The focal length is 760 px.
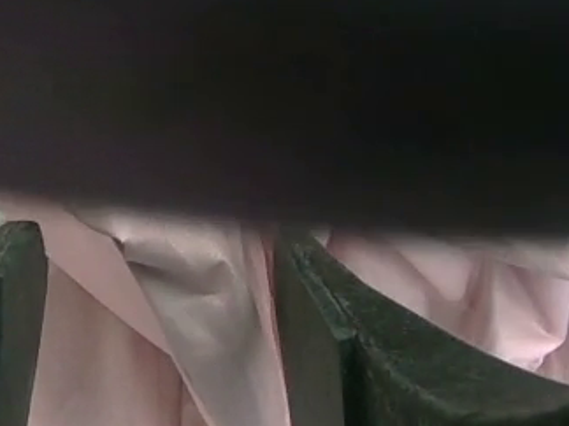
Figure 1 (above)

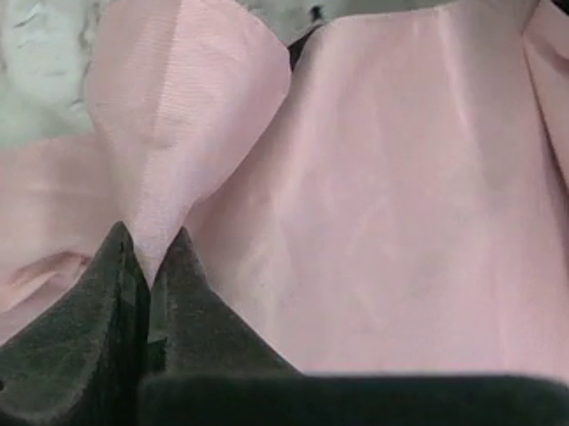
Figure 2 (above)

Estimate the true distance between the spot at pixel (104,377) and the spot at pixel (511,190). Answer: ~18.7 centimetres
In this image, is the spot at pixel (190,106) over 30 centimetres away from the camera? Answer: no
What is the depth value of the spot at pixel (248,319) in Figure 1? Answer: The depth is 16.7 centimetres.
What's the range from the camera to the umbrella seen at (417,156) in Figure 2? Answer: Depth: 23.8 centimetres.
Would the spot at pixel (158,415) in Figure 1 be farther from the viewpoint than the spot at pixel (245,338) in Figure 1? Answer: yes
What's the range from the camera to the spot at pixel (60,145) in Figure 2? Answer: Its depth is about 22.0 centimetres.
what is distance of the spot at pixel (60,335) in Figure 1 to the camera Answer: Approximately 23.1 centimetres.
